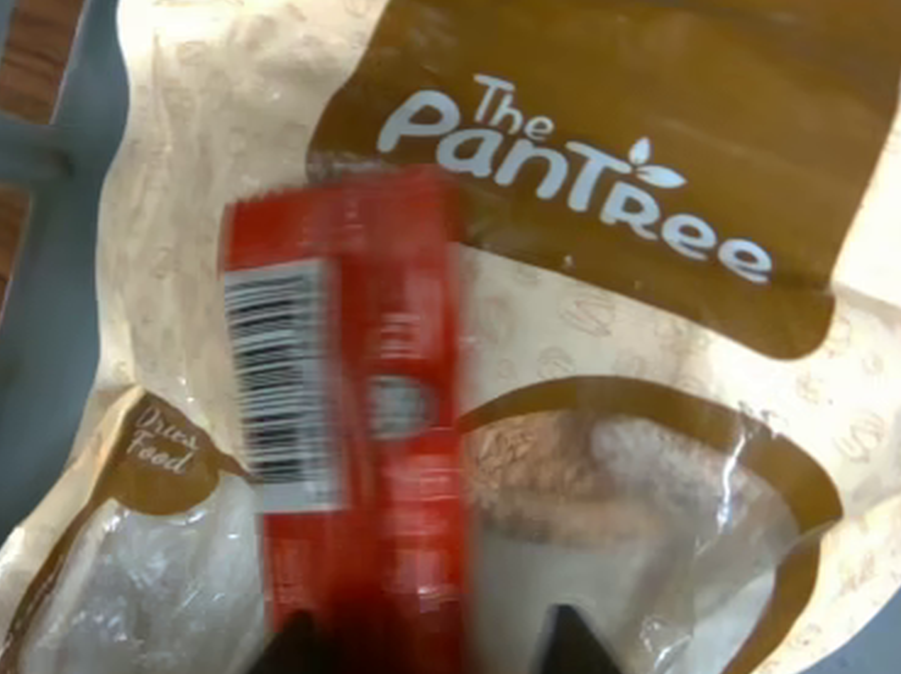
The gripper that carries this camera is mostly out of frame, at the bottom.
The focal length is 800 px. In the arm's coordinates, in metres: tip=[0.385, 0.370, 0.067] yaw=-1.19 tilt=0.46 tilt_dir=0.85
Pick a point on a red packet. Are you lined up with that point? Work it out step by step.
Red packet: at (340, 286)
Where the gripper would land: (415, 651)
Error right in the picture ≈ -0.006 m
Error up in the picture ≈ 0.043 m
Picture right, in the arm's axes = (cos(yaw), sin(yaw)) = (cos(-1.19), sin(-1.19)) = (0.372, -0.928)
Picture up, in the arm's axes = (-sin(yaw), cos(yaw)) = (0.928, 0.372)
Move = error right × picture right + error up × picture up = -0.006 × (0.372, -0.928) + 0.043 × (0.928, 0.372) = (0.038, 0.022) m
Target = tip + move = (0.385, 0.370) + (0.038, 0.022) = (0.423, 0.392) m
Length of the move = √(0.038² + 0.022²) = 0.044 m
Lined up (within 0.02 m)? 0.044 ≥ 0.02, so no
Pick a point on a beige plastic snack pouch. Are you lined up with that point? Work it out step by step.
Beige plastic snack pouch: at (828, 247)
Where the gripper would land: (415, 651)
Error right in the picture ≈ 0.050 m
Error up in the picture ≈ 0.051 m
Picture right, in the arm's axes = (cos(yaw), sin(yaw)) = (cos(-1.19), sin(-1.19)) = (0.372, -0.928)
Picture up, in the arm's axes = (-sin(yaw), cos(yaw)) = (0.928, 0.372)
Move = error right × picture right + error up × picture up = 0.050 × (0.372, -0.928) + 0.051 × (0.928, 0.372) = (0.066, -0.027) m
Target = tip + move = (0.385, 0.370) + (0.066, -0.027) = (0.451, 0.343) m
Length of the move = √(0.066² + (-0.027)²) = 0.071 m
Lined up (within 0.02 m)? 0.071 ≥ 0.02, so no
